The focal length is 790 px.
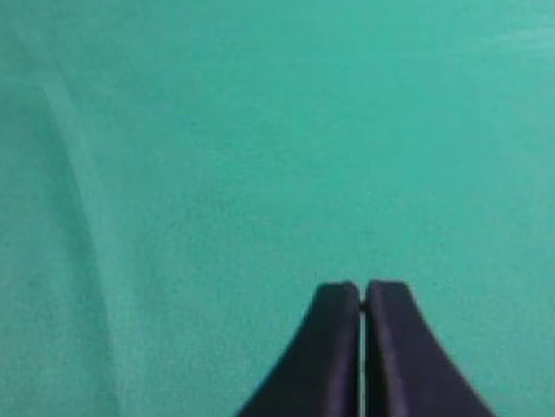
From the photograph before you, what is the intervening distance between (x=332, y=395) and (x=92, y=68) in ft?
1.082

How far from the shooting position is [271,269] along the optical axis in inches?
11.66

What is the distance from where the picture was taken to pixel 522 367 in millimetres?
257

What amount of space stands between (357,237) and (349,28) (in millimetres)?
135

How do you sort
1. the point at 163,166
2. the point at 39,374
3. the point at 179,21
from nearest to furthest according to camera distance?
the point at 39,374 → the point at 163,166 → the point at 179,21

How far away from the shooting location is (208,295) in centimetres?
29.2

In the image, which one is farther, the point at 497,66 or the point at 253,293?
the point at 497,66

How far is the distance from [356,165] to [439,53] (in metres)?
0.084

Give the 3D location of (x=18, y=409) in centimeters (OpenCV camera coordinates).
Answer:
(-8.3, 6.4, 27.4)

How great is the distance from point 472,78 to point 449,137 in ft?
0.136

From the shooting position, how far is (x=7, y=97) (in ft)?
1.250

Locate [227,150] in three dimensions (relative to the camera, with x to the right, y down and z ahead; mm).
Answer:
(-21, -25, 341)

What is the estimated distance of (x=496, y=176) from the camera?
31.4 centimetres

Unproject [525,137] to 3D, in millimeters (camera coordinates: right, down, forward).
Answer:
(105, -30, 327)

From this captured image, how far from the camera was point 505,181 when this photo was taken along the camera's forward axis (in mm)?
312

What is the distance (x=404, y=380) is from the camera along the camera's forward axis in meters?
0.088

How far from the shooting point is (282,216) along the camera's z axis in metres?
0.313

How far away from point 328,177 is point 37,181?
122 mm

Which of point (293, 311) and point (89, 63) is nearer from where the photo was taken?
point (293, 311)

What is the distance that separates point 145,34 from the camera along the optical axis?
1.328 ft

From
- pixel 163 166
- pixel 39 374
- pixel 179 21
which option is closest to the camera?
pixel 39 374

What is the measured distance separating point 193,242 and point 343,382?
0.736 ft

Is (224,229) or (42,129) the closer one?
(224,229)
